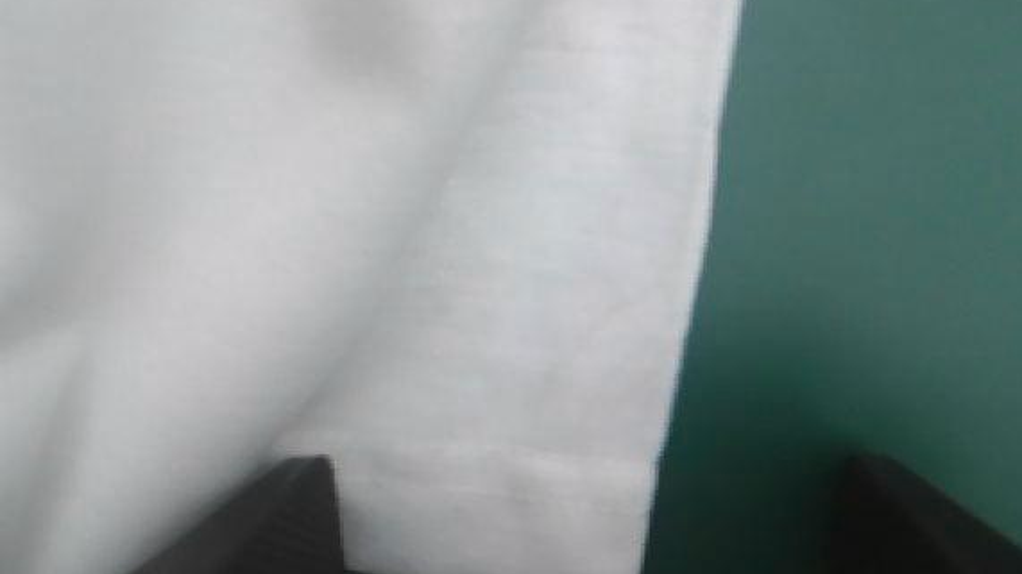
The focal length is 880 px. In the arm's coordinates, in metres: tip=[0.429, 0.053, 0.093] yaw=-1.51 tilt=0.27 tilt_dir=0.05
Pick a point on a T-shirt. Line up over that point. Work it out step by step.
T-shirt: at (500, 526)
Spot straight below the gripper: (580, 507)
Offset right in the picture ≈ -0.011 m
Offset up in the picture ≈ -0.003 m
Picture right, in the arm's axes = (cos(yaw), sin(yaw)) = (cos(-1.51), sin(-1.51)) = (0.061, -0.998)
Picture up, in the arm's axes = (-sin(yaw), cos(yaw)) = (0.998, 0.061)
Move = offset right × picture right + offset up × picture up = -0.011 × (0.061, -0.998) + (-0.003) × (0.998, 0.061) = (-0.004, 0.011) m
Target = tip + move = (0.429, 0.053) + (-0.004, 0.011) = (0.425, 0.064) m
Distance to move = √((-0.004)² + 0.011²) = 0.012 m
Lined up to begin with (within 0.02 m)? 0.012 < 0.02, so yes
